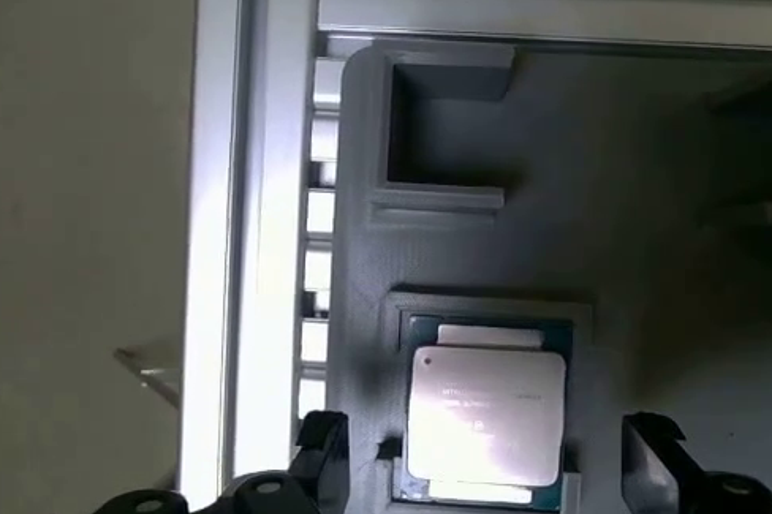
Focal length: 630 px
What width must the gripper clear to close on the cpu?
approx. 4.2 centimetres

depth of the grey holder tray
approx. 18.0 centimetres

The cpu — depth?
approx. 16.8 centimetres

